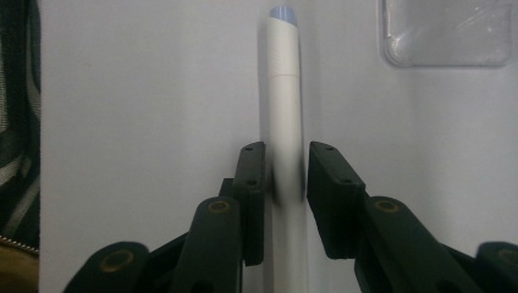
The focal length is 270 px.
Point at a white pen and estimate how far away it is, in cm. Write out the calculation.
Pixel: (288, 209)
Edge pixels: (271, 150), (302, 149)
Size in the image = √((302 − 271)² + (150 − 149)²) = 31 px
True size ≈ 1.3 cm
Depth = focal length × true size ÷ size in the image = 270 × 1.3 ÷ 31 = 11.3 cm
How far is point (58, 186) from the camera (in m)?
0.109
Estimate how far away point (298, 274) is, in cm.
10.5
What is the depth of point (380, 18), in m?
0.119
